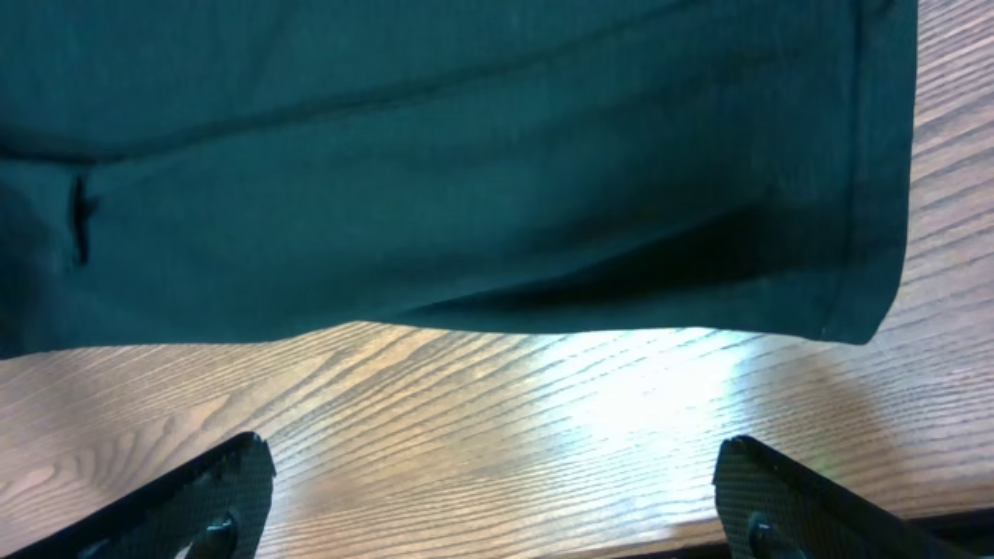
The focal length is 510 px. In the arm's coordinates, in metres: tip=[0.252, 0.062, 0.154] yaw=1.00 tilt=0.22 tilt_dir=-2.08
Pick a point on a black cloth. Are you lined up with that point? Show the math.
Black cloth: at (505, 165)
Where the gripper would land: (571, 207)
Gap right in the image ≈ -0.032 m
Gap up in the image ≈ 0.019 m
Image right, in the arm's axes = (cos(yaw), sin(yaw)) = (cos(1.00), sin(1.00)) = (0.540, 0.841)
Image up, in the arm's axes = (-sin(yaw), cos(yaw)) = (-0.841, 0.540)
Move = gap right × image right + gap up × image up = -0.032 × (0.540, 0.841) + 0.019 × (-0.841, 0.540) = (-0.033, -0.017) m
Target = tip + move = (0.252, 0.062) + (-0.033, -0.017) = (0.219, 0.045) m
Distance to move = √((-0.033)² + (-0.017)²) = 0.037 m
Lined up (within 0.02 m)? 0.037 ≥ 0.02, so no
